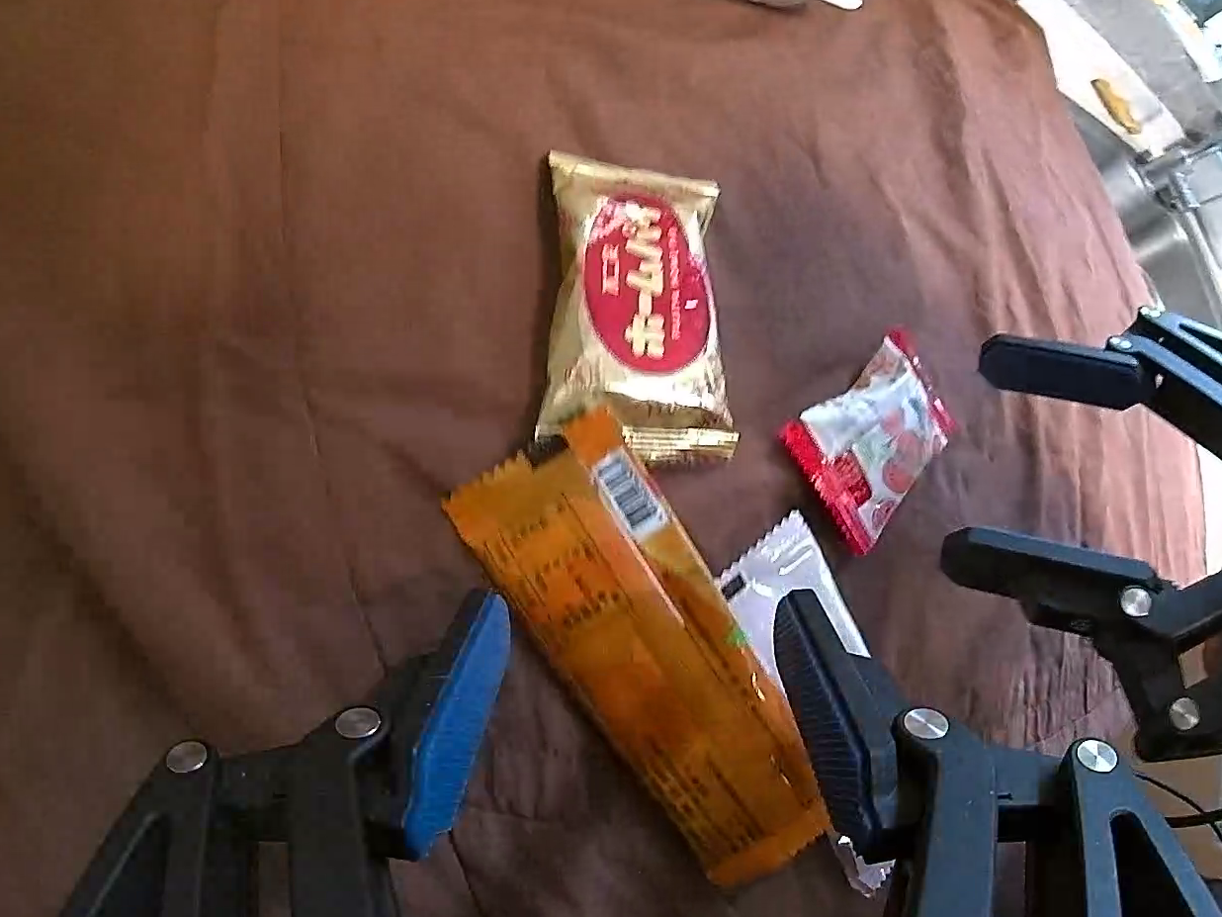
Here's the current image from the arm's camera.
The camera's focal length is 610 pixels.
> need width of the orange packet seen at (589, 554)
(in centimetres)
Around 3.8 centimetres across.
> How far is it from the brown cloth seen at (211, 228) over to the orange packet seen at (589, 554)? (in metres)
Roughly 0.120 metres in a straight line.
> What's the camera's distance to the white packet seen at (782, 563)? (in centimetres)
The depth is 14.3 centimetres.
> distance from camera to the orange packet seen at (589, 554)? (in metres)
I'd estimate 0.125 metres.
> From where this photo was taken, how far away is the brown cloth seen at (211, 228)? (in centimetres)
Maybe 11.5 centimetres.
